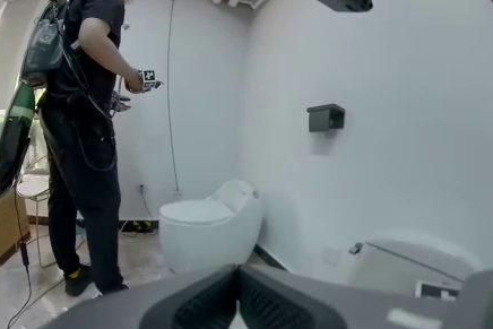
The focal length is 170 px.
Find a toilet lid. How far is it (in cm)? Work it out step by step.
Pixel: (208, 211)
Edge pixels: (161, 212), (232, 212)
Apparent span = 232 - 161 = 71 px
True span: about 42.8 cm
Depth = focal length * true span / apparent span = 170 * 42.8 / 71 = 102.5 cm
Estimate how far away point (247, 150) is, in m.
1.612
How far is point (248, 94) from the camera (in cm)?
163.0
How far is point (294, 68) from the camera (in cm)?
107.0
